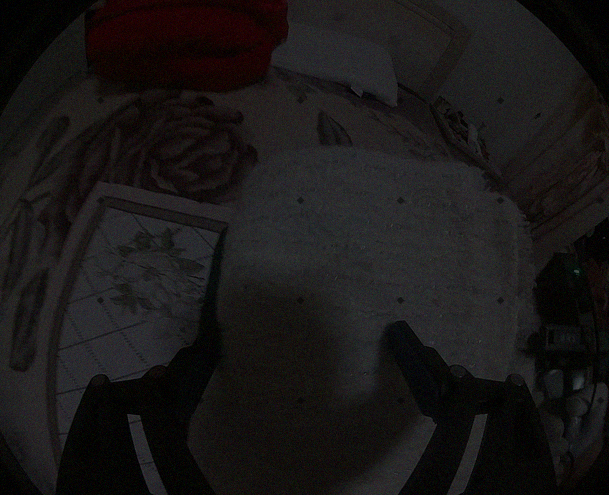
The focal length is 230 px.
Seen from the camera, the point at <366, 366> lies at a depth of 0.103m.
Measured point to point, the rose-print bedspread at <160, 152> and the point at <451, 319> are 0.440m apart.
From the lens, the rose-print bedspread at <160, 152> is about 0.310m away.
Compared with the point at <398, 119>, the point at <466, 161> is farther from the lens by 0.239m.
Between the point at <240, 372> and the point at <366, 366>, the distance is 0.062m.
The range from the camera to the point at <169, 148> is 0.319m.
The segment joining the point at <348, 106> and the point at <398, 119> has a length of 0.197m.
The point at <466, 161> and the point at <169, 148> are 1.178m apart.
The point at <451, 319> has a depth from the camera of 0.113m.
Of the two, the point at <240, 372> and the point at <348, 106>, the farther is the point at <348, 106>.
